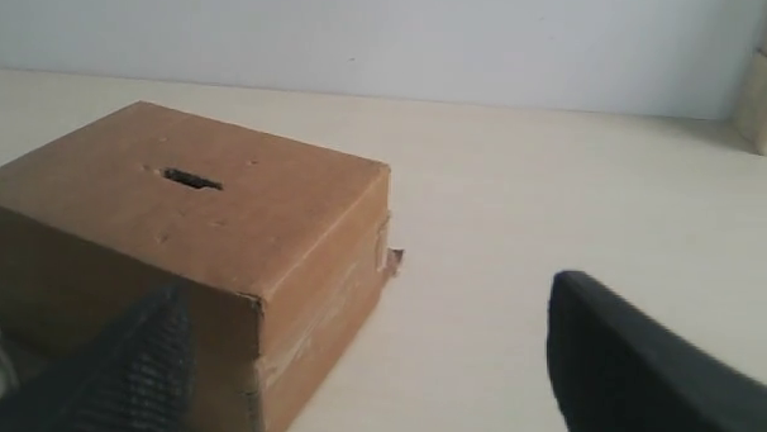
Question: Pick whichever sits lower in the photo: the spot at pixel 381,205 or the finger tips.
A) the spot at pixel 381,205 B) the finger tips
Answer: B) the finger tips

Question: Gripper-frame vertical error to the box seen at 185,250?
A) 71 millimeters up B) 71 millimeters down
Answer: B) 71 millimeters down

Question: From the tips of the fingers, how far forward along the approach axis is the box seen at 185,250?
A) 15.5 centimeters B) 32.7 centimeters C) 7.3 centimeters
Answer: A) 15.5 centimeters

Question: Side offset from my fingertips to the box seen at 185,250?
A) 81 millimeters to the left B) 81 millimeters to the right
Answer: A) 81 millimeters to the left

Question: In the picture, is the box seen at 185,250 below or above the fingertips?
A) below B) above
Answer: B) above

